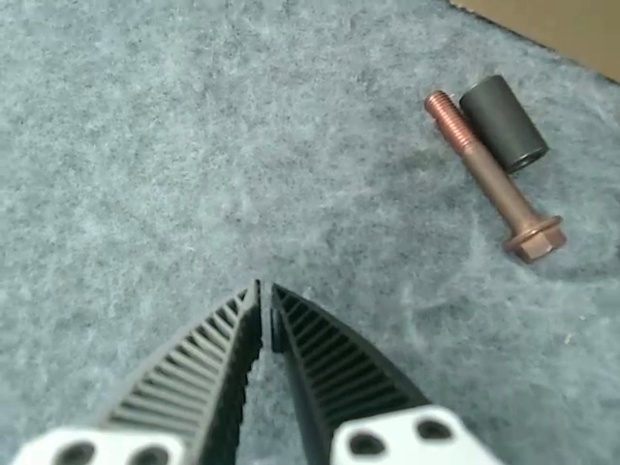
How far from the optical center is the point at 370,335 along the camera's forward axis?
0.153 meters

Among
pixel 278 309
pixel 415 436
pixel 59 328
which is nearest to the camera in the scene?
pixel 415 436

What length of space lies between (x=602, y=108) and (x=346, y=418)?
17.3cm

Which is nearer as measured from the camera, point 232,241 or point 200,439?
point 200,439

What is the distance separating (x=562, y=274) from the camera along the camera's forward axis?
157 millimetres

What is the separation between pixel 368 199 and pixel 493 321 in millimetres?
62

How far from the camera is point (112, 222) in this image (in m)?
0.170

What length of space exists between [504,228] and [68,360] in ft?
0.539

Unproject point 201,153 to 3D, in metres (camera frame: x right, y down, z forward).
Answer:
(-0.044, -0.033, 0.177)

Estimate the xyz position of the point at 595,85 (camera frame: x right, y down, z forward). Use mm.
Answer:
(120, -62, 183)

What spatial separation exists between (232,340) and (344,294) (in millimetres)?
64

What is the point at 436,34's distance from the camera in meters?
0.197

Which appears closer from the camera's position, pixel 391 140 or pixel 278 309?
pixel 278 309

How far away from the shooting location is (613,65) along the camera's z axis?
17.8 centimetres

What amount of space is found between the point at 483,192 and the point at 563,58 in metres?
0.078

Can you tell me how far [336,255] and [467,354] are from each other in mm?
56

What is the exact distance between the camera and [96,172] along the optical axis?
177mm

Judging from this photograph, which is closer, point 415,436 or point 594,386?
point 415,436

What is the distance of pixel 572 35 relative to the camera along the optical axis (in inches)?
7.00

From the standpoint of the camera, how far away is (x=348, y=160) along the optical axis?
0.567 ft

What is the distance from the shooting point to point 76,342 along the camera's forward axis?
0.156 m

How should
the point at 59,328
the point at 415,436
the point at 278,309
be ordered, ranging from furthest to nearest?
the point at 59,328, the point at 278,309, the point at 415,436

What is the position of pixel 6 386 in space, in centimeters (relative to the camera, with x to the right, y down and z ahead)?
(-10.6, 5.3, 15.3)
